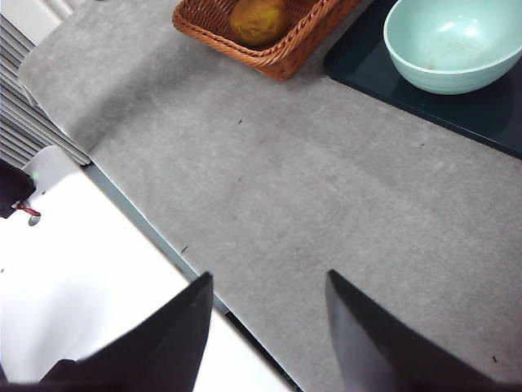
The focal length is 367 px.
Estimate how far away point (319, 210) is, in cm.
34.2
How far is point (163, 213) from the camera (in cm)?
40.3
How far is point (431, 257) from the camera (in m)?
0.29
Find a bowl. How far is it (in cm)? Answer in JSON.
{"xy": [453, 42], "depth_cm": 36.7}
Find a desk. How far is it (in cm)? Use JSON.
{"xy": [285, 188], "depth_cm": 36.5}
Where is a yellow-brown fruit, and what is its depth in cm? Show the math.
Pixel: (259, 19)
Opposite edges: (231, 23), (288, 23)
Size in pixels = 288 - 231 = 57 px
True size ~ 6.9 cm
Distance = focal length * true size / size in pixels = 367 * 6.9 / 57 = 44.4 cm
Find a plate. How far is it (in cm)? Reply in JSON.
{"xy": [489, 110], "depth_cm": 32.7}
